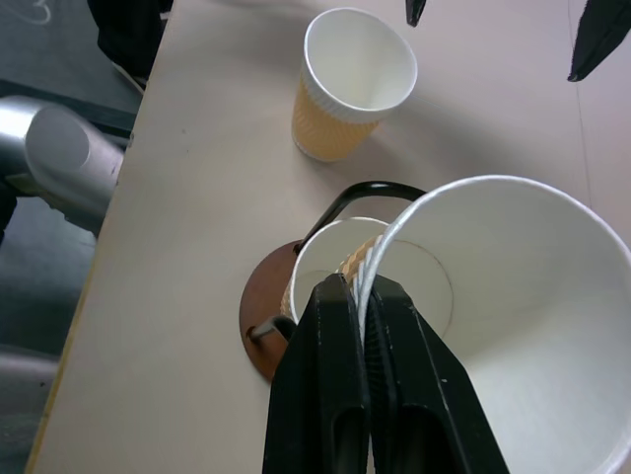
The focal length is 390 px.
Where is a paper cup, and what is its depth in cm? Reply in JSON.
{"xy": [358, 71], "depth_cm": 27.3}
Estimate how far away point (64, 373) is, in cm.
22.7
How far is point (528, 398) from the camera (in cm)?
11.1
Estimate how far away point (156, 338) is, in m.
0.24
